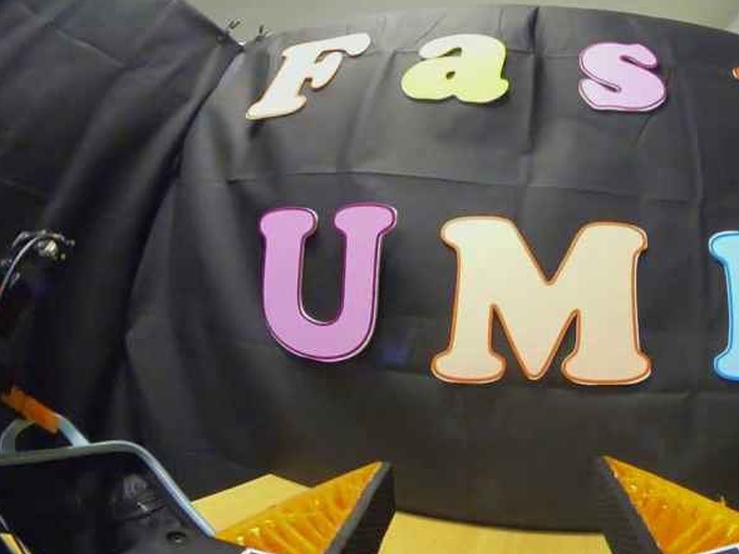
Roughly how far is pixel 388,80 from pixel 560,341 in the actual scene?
79.9 cm
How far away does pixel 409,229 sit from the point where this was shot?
76.0 cm
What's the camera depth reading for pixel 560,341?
63.1 cm
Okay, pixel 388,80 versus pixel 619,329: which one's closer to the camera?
Pixel 619,329
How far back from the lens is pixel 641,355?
57.4 cm
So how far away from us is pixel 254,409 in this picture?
81.9 cm
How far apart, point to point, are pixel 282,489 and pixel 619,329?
79.3 cm
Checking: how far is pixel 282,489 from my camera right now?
76.2 cm
